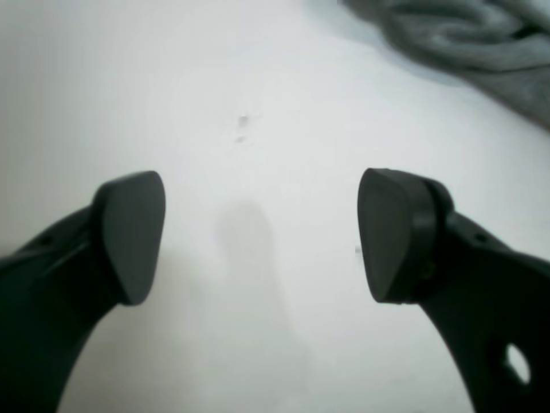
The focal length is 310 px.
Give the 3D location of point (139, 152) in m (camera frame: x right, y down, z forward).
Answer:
(-0.094, -0.037, 0.213)

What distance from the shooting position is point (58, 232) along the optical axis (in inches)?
2.80

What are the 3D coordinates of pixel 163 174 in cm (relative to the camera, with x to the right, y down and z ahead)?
(-7.4, -2.2, 20.7)

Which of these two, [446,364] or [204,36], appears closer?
[446,364]

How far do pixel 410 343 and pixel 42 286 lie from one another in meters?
0.165

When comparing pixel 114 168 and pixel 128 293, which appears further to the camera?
pixel 114 168

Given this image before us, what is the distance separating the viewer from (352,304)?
0.171 metres

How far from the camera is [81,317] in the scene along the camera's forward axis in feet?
0.232

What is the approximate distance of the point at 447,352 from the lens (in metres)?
0.161

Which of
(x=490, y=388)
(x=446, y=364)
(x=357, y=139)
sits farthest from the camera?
(x=357, y=139)

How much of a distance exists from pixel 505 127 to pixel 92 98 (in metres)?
0.311

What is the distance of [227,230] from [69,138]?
13.5 cm

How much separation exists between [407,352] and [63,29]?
34.7 centimetres

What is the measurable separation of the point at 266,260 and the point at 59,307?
0.408 ft

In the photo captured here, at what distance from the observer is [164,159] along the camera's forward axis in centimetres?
21.1

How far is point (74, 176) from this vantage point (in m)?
0.205

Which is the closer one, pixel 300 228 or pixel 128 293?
pixel 128 293

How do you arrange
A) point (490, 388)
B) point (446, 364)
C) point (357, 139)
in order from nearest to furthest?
point (490, 388) < point (446, 364) < point (357, 139)

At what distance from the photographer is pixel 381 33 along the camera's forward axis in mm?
260

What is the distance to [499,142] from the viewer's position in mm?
230

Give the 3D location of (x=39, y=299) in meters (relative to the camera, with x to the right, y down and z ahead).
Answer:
(-0.047, 0.018, 0.061)

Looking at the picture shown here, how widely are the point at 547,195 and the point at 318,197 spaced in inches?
6.34

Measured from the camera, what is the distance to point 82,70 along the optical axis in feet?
0.794
